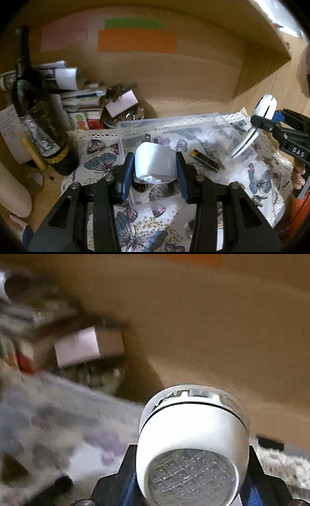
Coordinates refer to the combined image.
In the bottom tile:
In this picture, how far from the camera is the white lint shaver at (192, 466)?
3.5in or so.

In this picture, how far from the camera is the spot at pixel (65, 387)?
12.2in or so.

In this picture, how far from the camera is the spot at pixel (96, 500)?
3.3in or so.

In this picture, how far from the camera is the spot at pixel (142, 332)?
15.5in or so.

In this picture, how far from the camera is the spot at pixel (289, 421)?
14.2in or so.

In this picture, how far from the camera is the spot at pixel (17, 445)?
12.1in or so.

